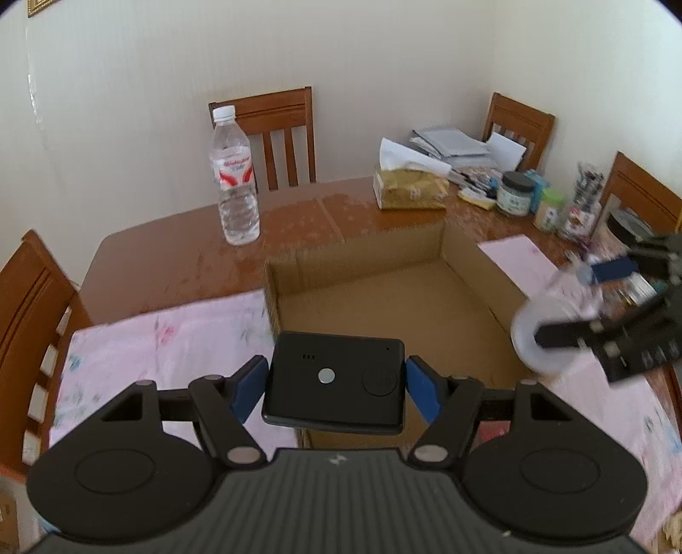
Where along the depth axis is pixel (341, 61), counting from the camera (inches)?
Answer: around 39.9 inches
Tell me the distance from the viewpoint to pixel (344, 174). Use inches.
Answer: around 53.5 inches
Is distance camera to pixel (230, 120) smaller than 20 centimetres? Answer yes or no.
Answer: no
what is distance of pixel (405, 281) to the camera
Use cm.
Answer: around 40.8 centimetres
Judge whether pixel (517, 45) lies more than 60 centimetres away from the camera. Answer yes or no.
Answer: yes
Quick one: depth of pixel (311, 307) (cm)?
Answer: around 37.9 centimetres
